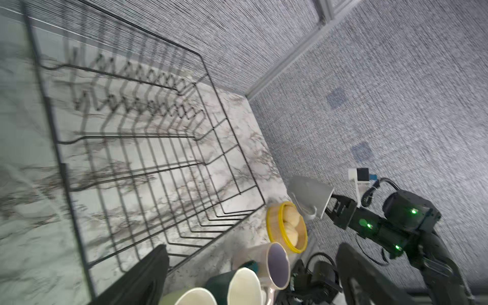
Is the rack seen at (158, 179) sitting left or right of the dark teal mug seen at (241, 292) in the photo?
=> Left
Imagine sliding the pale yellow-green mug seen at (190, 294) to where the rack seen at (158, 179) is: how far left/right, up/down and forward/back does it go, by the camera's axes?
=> Left 111 mm, up 144 mm, forward 119 mm
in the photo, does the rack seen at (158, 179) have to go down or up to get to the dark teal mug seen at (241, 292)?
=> Down
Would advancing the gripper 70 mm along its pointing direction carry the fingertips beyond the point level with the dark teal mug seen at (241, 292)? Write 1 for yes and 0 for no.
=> 0
